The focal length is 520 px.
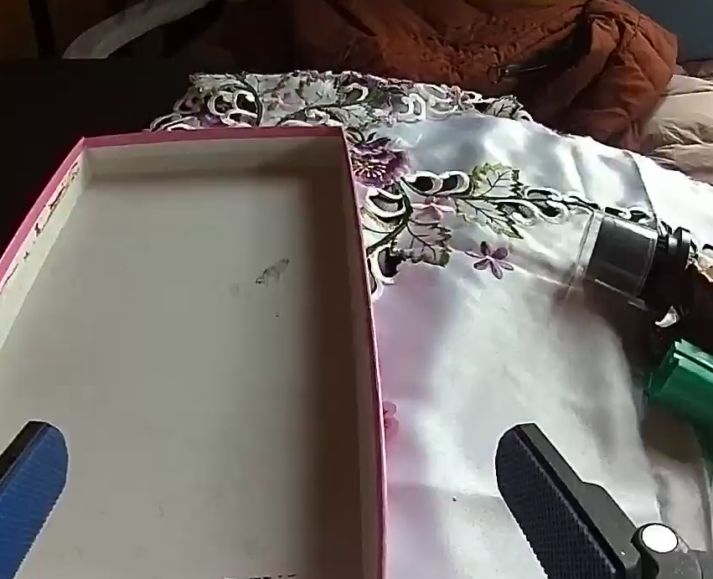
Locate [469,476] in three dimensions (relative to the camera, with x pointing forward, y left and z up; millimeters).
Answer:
(201, -48, -77)

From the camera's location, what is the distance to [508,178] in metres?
0.36

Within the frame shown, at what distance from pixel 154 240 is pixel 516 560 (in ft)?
0.82

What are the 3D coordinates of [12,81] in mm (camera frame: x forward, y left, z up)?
(476, 402, 250)

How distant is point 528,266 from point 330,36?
49.6cm

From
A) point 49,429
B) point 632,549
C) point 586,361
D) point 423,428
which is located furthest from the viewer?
point 586,361

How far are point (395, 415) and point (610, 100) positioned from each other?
0.56 m

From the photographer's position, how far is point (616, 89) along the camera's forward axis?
1.901ft

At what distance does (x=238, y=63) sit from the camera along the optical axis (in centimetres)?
72.6

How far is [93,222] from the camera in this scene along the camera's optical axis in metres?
0.29

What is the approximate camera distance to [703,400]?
21.2cm

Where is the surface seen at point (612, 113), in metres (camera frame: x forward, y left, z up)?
(0.578, -0.336, 0.219)

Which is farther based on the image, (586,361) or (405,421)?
(586,361)

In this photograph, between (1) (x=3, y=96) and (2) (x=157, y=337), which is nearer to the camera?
(2) (x=157, y=337)

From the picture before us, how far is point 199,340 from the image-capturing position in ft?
0.77

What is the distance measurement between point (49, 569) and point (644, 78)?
2.541 ft

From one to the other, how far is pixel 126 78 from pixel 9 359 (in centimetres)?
36.4

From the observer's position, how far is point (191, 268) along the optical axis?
268 mm

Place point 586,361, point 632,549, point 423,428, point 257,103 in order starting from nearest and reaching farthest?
point 632,549, point 423,428, point 586,361, point 257,103

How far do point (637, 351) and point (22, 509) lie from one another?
28.8 centimetres

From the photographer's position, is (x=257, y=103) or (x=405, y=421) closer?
(x=405, y=421)

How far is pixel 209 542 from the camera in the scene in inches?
6.60

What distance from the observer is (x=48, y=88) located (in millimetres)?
454
